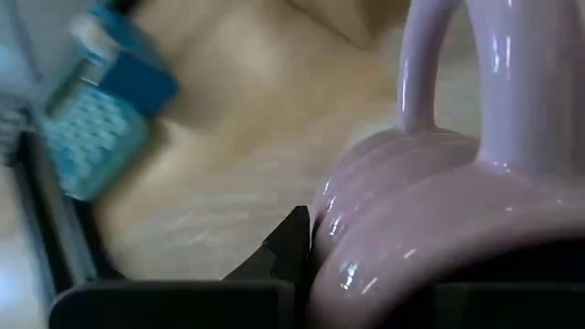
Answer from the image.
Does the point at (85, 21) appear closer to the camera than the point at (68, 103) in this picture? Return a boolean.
True

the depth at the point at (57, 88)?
32.2cm

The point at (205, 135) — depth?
25.8cm

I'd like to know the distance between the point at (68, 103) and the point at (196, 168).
17.7cm

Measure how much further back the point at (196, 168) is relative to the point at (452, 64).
6.1cm

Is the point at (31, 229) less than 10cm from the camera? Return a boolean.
False

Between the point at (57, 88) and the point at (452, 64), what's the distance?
38.7cm

